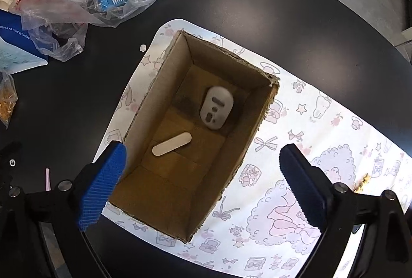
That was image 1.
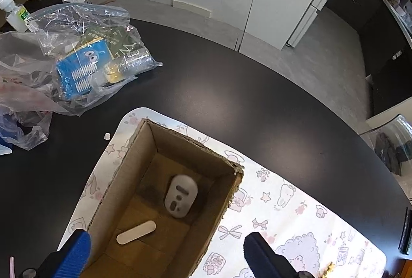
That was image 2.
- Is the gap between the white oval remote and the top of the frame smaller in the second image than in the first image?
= no
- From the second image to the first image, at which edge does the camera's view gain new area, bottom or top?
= bottom
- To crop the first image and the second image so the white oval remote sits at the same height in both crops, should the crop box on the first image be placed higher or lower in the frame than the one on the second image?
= higher
